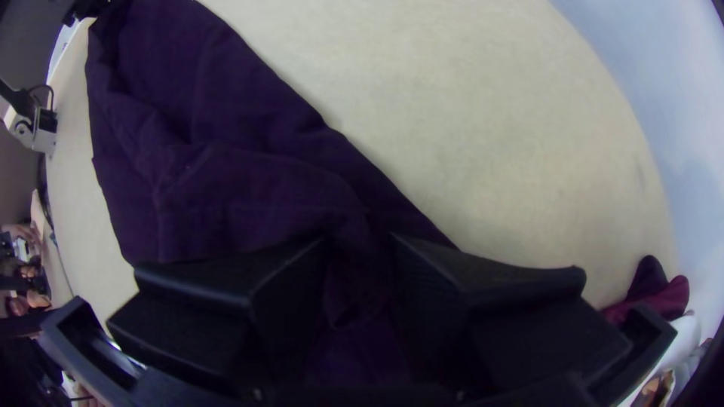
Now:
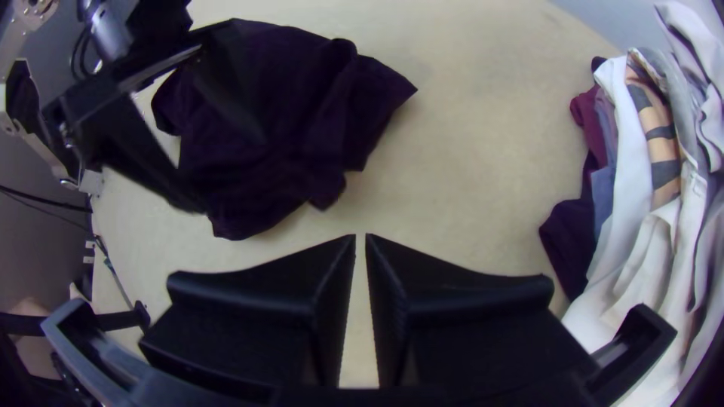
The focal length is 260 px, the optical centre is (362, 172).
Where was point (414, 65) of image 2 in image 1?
[444, 214]
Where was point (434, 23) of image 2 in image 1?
[508, 136]
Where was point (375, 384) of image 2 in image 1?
out of view
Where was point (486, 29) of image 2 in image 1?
[571, 174]
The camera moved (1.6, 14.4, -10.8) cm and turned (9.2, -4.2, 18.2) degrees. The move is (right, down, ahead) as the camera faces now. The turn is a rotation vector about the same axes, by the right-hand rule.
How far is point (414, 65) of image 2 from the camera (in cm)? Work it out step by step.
In image 1: (444, 214)
Lens distortion: too large to triangulate
Depth by eye ≈ 25.2 cm
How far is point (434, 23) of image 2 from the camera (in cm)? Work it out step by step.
In image 1: (508, 136)
Lens distortion: too large to triangulate
Depth by eye ≈ 26.0 cm
